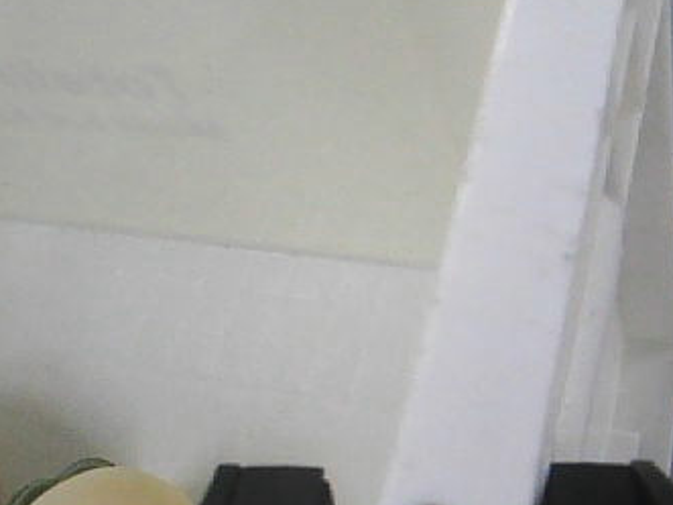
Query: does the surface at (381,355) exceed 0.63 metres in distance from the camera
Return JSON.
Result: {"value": false}
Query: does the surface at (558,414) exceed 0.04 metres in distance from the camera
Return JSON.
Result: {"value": true}
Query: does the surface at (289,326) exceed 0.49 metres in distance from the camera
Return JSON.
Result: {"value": false}
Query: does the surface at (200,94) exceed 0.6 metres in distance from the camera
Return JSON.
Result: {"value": false}
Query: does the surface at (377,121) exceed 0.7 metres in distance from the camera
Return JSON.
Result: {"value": false}
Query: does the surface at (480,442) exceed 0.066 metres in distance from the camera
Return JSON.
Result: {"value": true}
